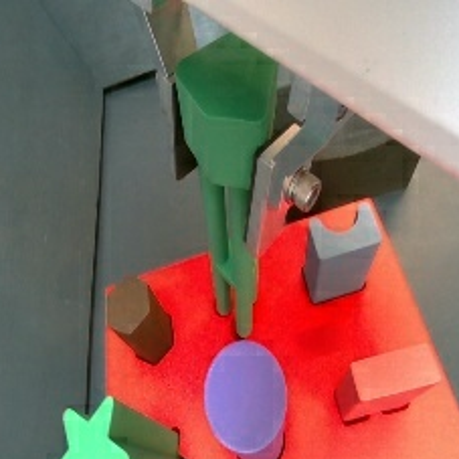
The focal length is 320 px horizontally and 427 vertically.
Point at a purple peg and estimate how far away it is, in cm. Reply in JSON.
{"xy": [247, 391], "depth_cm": 12.4}
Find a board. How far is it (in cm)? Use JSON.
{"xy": [172, 294], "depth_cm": 26.0}
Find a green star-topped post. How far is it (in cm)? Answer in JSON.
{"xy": [96, 457], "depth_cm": 12.6}
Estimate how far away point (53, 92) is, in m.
0.39
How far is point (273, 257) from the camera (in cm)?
25.3
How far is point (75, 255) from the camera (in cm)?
33.2
